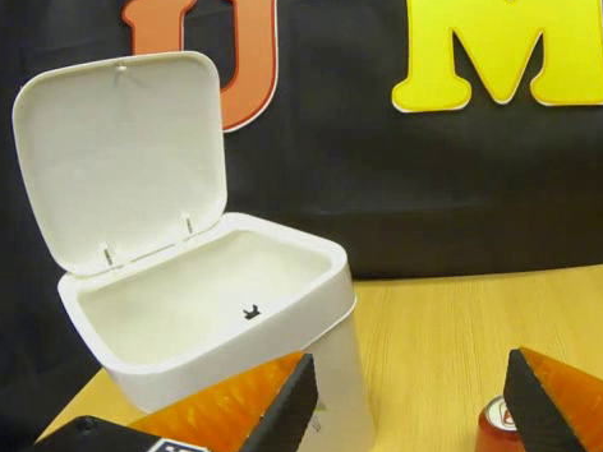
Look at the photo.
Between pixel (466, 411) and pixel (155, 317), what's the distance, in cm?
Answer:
Around 37 cm.
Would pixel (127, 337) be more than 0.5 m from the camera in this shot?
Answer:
No.
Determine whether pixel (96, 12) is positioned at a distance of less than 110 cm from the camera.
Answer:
Yes.
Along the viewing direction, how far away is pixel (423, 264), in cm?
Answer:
Around 68 cm.
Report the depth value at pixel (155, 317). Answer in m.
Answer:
Around 0.38 m.
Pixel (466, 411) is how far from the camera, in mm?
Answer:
Around 419 mm.
